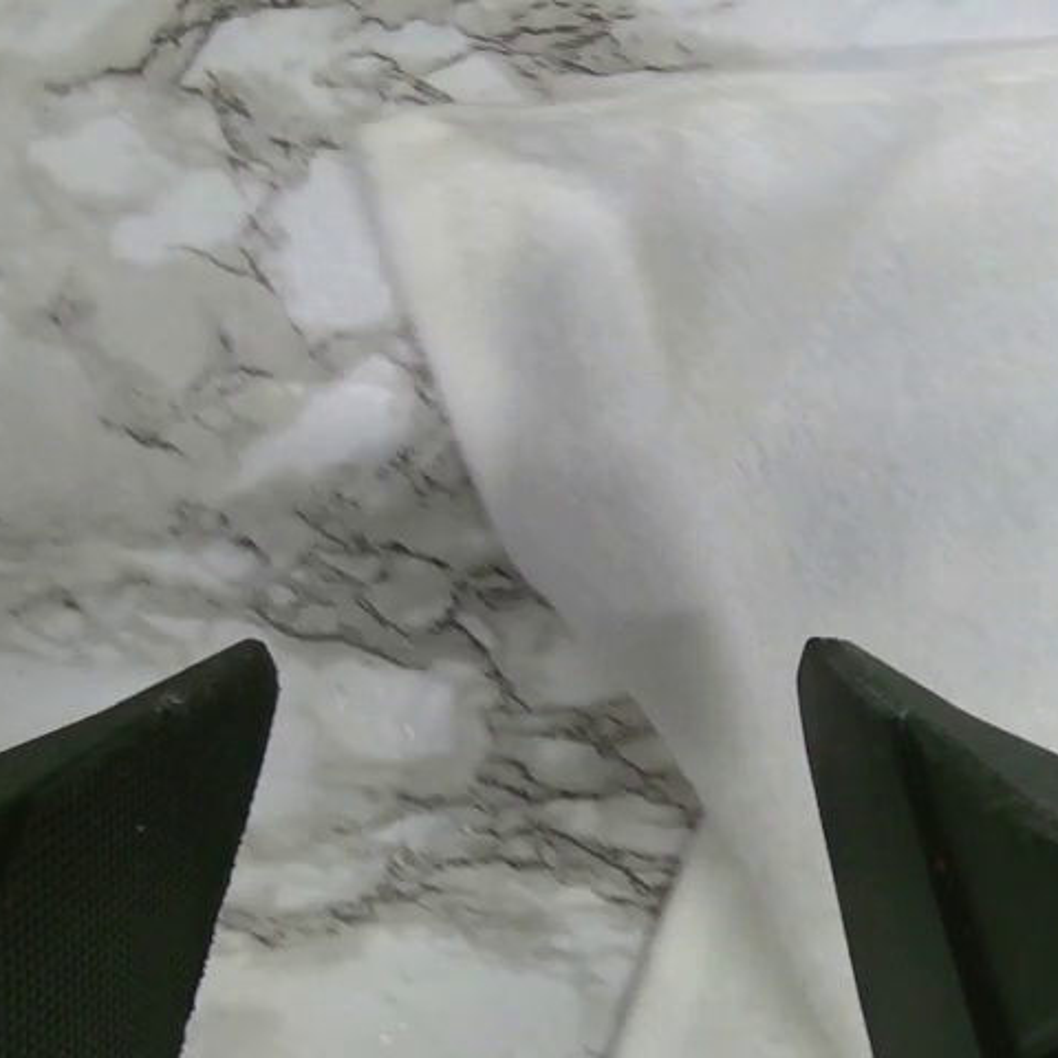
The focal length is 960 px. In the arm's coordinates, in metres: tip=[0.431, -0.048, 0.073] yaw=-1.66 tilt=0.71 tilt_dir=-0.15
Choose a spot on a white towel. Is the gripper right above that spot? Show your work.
White towel: pixel (973, 362)
Spot straight below the gripper: (529, 581)
Error right in the picture ~ 0.095 m
Error up in the picture ~ 0.047 m
Picture right, in the arm's axes = (cos(yaw), sin(yaw)) = (cos(-1.66), sin(-1.66)) = (-0.089, -0.996)
Picture up, in the arm's axes = (-sin(yaw), cos(yaw)) = (0.996, -0.089)
Move = error right * picture right + error up * picture up = 0.095 * (-0.089, -0.996) + 0.047 * (0.996, -0.089) = (0.038, -0.099) m
New position = tip + move = (0.431, -0.048) + (0.038, -0.099) = (0.469, -0.147) m
Length of the move = sqrt(0.038**2 + (-0.099)**2) = 0.106 m
Lined up (within 0.02 m)? 0.106 >= 0.02, so no
